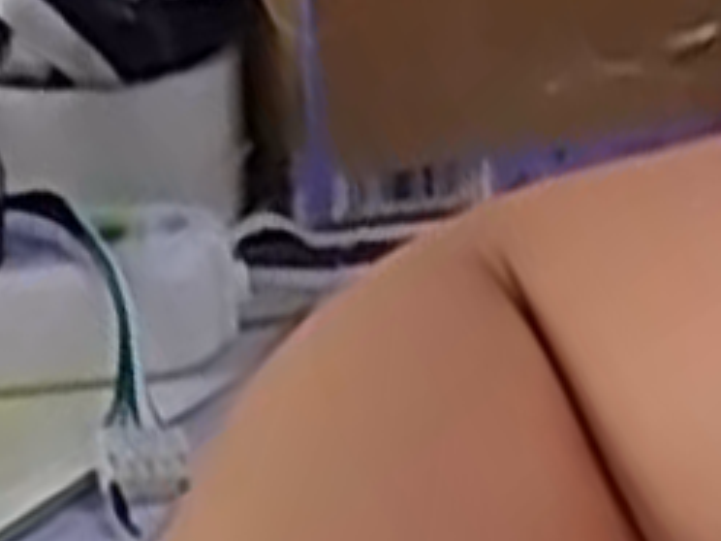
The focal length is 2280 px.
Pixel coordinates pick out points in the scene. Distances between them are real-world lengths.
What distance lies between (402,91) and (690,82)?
83 mm

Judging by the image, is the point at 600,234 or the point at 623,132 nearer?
the point at 600,234

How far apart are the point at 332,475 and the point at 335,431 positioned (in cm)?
1.1

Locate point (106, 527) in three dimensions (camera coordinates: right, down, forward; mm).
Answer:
(-54, 54, 481)

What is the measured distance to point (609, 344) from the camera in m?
0.371

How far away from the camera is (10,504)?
0.486m

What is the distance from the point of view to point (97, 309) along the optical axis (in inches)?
21.26

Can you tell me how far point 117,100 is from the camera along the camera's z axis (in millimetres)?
615

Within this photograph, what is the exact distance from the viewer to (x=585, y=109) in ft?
2.100

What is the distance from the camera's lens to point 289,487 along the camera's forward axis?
1.167ft

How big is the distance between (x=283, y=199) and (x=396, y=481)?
11.86 inches

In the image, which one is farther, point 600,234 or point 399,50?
point 399,50

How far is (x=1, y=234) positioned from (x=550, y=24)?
0.582ft

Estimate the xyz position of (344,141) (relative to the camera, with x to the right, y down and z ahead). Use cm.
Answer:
(-0.4, -3.5, 62.7)

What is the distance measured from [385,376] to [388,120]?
10.23 inches

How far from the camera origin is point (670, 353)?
36.3 centimetres

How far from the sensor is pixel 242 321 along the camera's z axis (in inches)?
22.04

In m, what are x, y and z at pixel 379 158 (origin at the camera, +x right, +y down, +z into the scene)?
(0.005, -0.031, 0.631)

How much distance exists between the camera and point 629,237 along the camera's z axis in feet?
1.258

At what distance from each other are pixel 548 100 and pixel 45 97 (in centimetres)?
14.0
